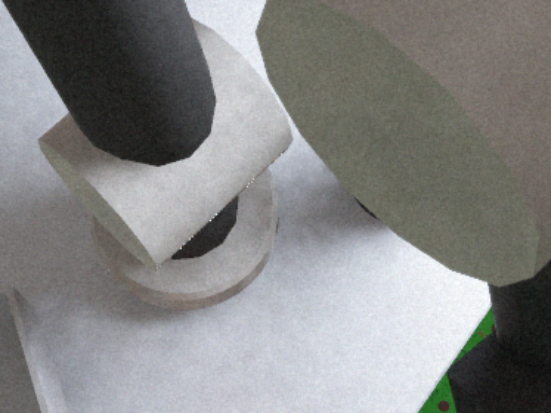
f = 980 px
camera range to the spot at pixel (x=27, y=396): 66.0 cm
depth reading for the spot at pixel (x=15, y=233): 70.4 cm
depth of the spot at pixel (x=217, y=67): 53.7 cm
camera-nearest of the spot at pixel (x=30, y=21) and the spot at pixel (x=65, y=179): The spot at pixel (x=30, y=21)
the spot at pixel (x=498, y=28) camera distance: 22.2 cm
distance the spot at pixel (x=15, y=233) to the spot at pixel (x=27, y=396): 12.0 cm
